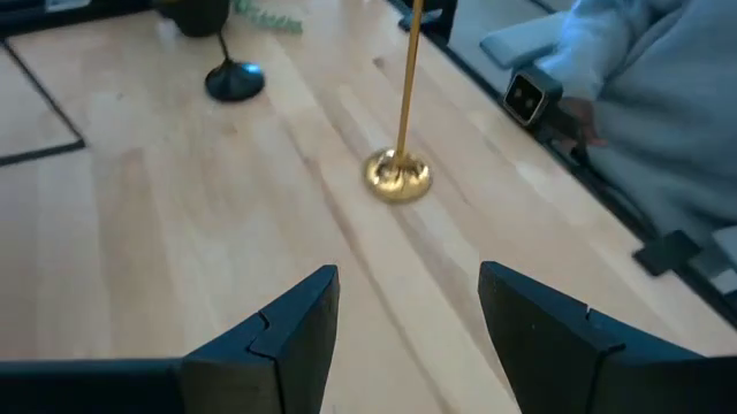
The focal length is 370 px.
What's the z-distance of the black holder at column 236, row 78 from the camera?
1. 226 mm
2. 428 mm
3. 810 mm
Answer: 2
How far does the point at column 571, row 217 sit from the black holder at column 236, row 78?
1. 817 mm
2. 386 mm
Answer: 2
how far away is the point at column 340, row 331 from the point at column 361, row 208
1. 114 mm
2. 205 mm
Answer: 1
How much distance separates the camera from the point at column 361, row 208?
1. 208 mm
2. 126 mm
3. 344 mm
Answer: 3
